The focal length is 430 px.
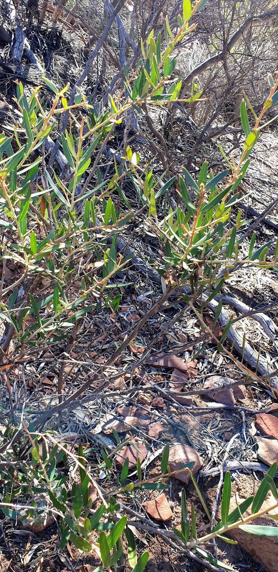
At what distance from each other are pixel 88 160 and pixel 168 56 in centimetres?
38

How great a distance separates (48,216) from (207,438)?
1.40 m

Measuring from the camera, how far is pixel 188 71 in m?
4.22

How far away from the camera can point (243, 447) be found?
2.27 meters

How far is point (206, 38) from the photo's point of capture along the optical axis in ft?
12.9

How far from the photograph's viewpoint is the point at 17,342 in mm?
1938

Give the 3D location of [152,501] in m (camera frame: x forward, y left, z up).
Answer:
(1.93, -0.06, -0.96)

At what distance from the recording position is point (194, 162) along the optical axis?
150 inches

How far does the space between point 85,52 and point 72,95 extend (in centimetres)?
225

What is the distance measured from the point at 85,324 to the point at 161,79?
5.39 feet

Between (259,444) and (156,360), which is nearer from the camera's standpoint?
(156,360)

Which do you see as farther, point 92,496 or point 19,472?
point 92,496

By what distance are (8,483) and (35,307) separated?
0.64m

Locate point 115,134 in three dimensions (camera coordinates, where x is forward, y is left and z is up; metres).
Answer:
(3.34, 0.19, 1.18)

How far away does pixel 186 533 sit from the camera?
118 centimetres

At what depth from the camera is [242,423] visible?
2.38m

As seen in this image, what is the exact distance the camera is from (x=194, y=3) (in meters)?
3.12

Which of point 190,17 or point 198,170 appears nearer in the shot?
point 190,17

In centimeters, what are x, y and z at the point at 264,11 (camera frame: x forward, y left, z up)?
(373, -110, 240)

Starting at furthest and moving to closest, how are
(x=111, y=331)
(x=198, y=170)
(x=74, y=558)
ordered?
(x=198, y=170) > (x=111, y=331) > (x=74, y=558)

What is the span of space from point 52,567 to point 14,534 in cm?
19

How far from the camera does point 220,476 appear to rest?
82.1 inches

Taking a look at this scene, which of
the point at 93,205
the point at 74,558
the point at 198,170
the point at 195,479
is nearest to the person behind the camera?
the point at 93,205
